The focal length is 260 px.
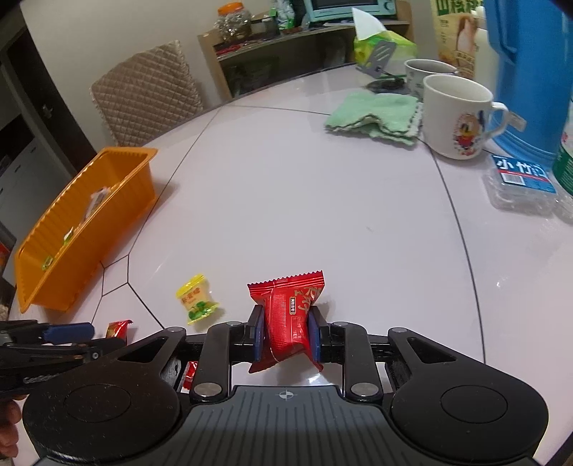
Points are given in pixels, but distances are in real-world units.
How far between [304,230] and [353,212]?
1.96 inches

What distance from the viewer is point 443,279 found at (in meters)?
0.186

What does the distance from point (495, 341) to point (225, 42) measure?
1.238m

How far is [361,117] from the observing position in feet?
0.973

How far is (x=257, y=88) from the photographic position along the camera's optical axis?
3.767 ft

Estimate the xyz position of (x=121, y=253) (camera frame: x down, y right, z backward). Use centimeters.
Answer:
(0.7, -21.1, -29.7)

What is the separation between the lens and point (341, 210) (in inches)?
9.95

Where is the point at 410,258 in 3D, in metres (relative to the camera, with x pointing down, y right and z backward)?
(0.009, 0.103, -0.204)

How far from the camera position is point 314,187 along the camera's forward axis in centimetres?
28.1

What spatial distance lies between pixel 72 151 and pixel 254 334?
3.357 m

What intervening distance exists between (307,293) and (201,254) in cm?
15.2

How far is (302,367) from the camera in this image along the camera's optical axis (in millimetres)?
175

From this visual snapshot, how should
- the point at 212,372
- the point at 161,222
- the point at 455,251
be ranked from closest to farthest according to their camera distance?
the point at 212,372
the point at 455,251
the point at 161,222

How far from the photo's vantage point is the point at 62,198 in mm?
341

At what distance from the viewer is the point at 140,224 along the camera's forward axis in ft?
1.055

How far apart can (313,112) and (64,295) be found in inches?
17.85

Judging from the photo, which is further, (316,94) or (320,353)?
(316,94)

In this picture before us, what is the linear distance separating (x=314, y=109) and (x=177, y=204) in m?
0.264

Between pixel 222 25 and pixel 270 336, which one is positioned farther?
pixel 222 25

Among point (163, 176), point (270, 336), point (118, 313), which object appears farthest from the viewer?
point (163, 176)

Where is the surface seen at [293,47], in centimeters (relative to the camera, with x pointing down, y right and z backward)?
(-102.0, 3.9, -108.7)

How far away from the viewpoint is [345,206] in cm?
25.4

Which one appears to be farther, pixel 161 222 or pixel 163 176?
pixel 163 176
